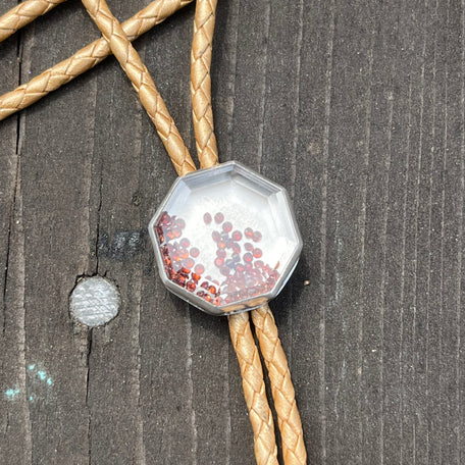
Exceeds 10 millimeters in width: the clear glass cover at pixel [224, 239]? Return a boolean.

true

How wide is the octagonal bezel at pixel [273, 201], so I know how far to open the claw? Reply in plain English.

The physical width of the octagonal bezel at pixel [273, 201] comes out to 32 millimeters.

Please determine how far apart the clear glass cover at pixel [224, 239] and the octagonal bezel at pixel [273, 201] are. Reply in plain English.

The distance from the clear glass cover at pixel [224, 239] to the octagonal bezel at pixel [273, 201] is 13 millimeters.

